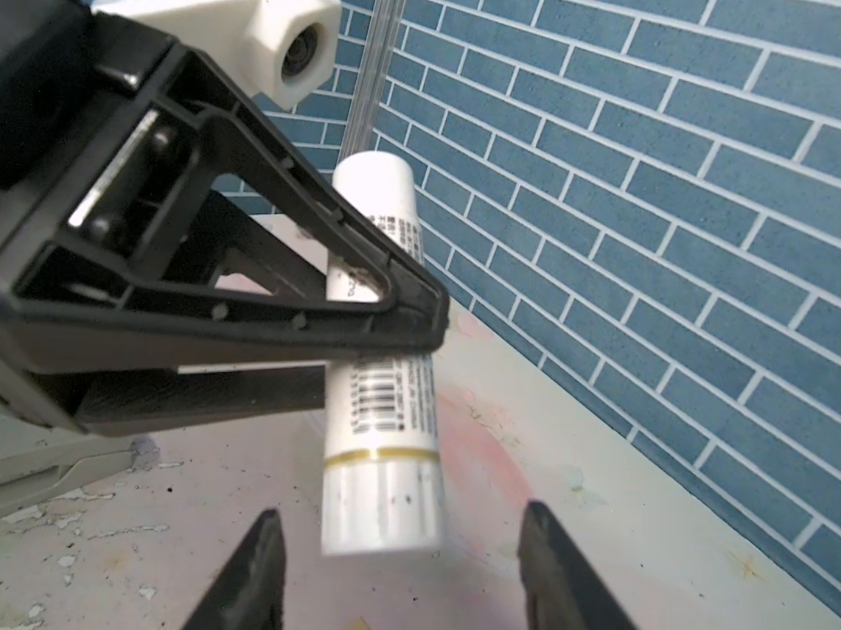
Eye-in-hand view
Input: If the camera photo were rotated 180 degrees, which side of the grey stapler at column 21, row 483 would the white glue stick at column 382, row 472 appear on: left or right?
Output: left
Input: To swap the white glue stick at column 382, row 472 and the grey stapler at column 21, row 483, which way should someone at the camera slide the grey stapler at column 21, row 483, left or right?
Output: right
